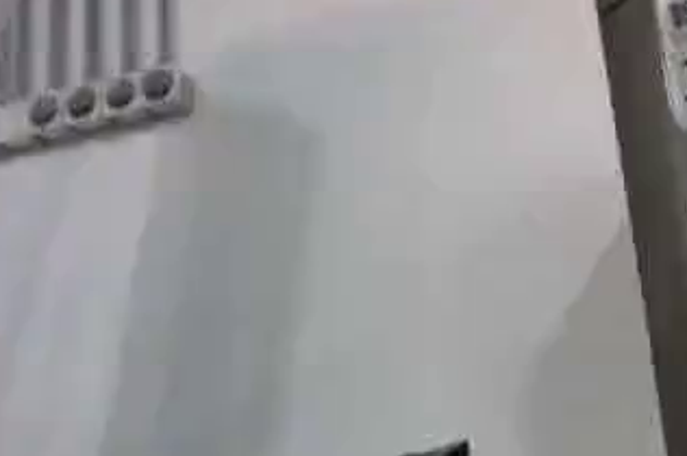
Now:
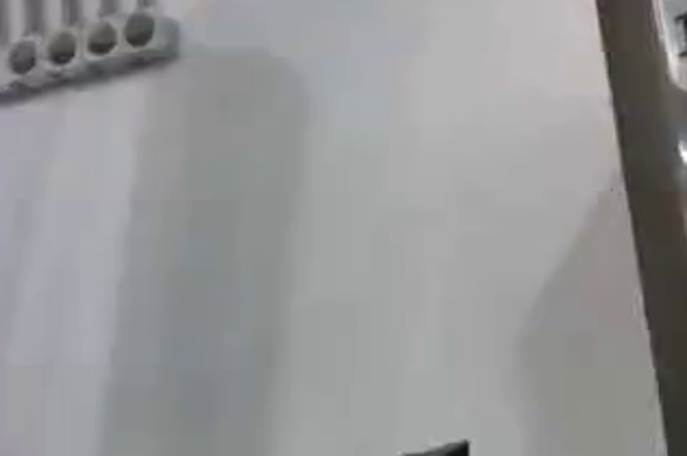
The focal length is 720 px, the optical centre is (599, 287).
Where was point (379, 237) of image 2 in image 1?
[383, 288]
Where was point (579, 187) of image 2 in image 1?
[583, 240]
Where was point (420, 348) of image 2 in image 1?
[421, 399]
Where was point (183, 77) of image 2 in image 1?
[198, 130]
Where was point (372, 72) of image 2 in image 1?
[382, 127]
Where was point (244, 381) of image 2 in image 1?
[242, 431]
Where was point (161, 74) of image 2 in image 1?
[176, 128]
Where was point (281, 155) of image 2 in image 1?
[289, 206]
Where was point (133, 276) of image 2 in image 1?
[137, 325]
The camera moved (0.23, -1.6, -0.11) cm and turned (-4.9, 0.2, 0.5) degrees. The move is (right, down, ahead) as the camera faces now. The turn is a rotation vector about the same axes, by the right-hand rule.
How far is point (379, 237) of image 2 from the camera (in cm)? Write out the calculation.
Same point in image 1: (383, 288)
Lens distortion: small
With the camera's turn undone = (383, 288) rotated by (4.9, -0.2, -0.5) degrees = (379, 228)
Shift in y = 228 − 237 = -9 px, too small to triangulate
Depth by eye ≈ 135.8 cm
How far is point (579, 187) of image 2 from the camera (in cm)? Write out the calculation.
Same point in image 1: (583, 240)
Lens distortion: small
With the camera's turn undone = (583, 240) rotated by (4.9, -0.2, -0.5) degrees = (580, 178)
Shift in y = 178 − 187 = -9 px, too small to triangulate
Depth by eye ≈ 130.0 cm
